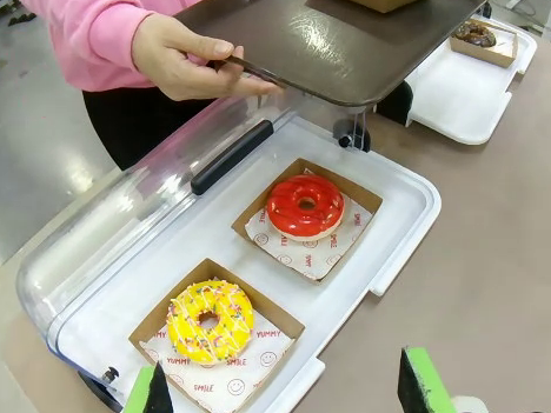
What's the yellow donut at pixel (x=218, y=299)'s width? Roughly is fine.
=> about 9 centimetres
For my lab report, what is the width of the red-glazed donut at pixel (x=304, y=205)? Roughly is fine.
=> about 9 centimetres
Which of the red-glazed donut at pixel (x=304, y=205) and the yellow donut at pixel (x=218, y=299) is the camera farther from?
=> the red-glazed donut
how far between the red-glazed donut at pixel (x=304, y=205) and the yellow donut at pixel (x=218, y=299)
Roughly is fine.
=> about 16 centimetres
